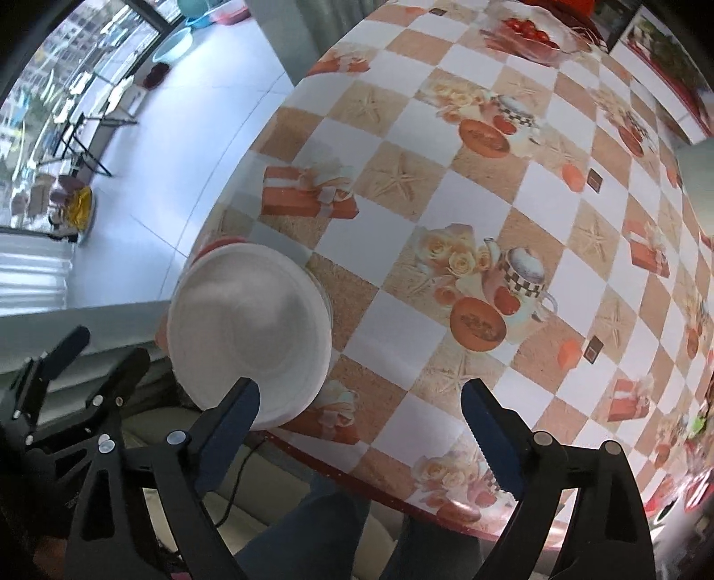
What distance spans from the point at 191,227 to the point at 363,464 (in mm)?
1020

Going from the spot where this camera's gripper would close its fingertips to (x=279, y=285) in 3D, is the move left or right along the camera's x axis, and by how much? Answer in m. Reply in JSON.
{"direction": "left", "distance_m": 0.063}

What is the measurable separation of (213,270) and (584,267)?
329 mm

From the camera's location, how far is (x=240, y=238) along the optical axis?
24.0 centimetres

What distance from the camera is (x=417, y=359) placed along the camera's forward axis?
0.745ft

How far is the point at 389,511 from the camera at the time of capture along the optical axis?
2.345ft

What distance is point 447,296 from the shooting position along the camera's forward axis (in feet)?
0.729

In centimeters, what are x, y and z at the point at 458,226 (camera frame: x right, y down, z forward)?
(8.4, -6.7, 21.9)

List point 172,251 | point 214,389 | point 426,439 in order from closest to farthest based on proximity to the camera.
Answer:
point 214,389 → point 426,439 → point 172,251

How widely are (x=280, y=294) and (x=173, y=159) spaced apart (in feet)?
4.019

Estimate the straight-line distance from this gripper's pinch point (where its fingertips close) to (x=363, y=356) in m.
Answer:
0.105

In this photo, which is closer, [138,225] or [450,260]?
[450,260]

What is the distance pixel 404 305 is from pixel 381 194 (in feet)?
0.324

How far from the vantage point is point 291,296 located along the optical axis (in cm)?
21.1

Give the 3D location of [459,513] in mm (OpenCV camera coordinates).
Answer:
(107, 224, 219)

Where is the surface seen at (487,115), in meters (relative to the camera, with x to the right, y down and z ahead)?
(0.129, -0.192, 0.209)

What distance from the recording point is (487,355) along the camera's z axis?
0.218 meters

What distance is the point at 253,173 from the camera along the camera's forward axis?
24.3 centimetres

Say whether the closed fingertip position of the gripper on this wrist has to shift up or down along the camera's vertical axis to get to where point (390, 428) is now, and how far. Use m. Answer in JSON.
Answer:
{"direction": "down", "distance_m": 0.075}

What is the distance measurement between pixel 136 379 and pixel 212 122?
4.053 feet

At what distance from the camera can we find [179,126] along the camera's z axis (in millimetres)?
908

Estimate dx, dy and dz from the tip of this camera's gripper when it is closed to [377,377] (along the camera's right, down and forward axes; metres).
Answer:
(0.014, 0.026, 0.103)

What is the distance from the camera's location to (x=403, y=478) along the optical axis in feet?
0.748

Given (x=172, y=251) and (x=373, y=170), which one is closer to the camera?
(x=373, y=170)

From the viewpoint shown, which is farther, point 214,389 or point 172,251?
point 172,251

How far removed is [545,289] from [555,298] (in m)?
0.014

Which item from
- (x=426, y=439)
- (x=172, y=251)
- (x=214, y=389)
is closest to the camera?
(x=214, y=389)
